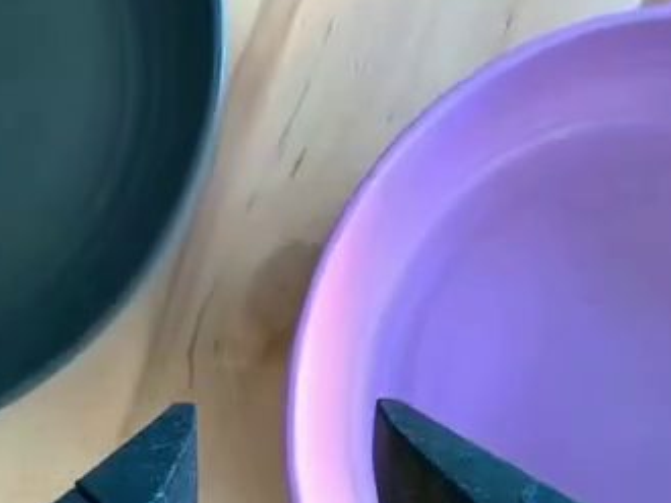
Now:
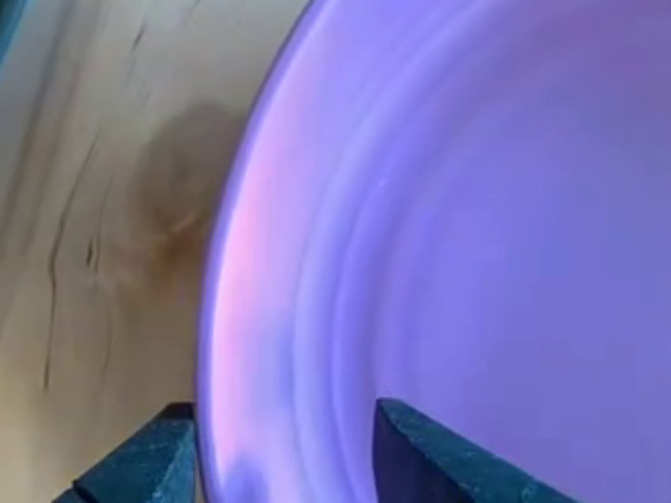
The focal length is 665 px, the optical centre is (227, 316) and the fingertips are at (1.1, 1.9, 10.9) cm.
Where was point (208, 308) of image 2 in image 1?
[294, 375]
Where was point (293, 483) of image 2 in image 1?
out of view
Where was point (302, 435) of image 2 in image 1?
[359, 481]
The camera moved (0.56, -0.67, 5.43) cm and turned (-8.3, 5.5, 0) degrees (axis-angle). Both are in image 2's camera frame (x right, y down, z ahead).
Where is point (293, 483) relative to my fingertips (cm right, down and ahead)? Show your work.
Same point in image 1: out of view, so can't triangulate
Depth ≈ 11.1 cm
Right of the camera = (x − centre x) × depth / focal length = (293 − 227) × 11.1 / 665 = 1.1 cm
Down from the camera = (y − centre y) × depth / focal length = (483 − 316) × 11.1 / 665 = 2.8 cm
Offset = (right, down, depth) − fingertips = (1.1, 2.8, 11.1) − (1.1, 1.9, 10.9) = (0.0, 0.9, 0.2) cm
Would closing now pinch that exact spot? yes
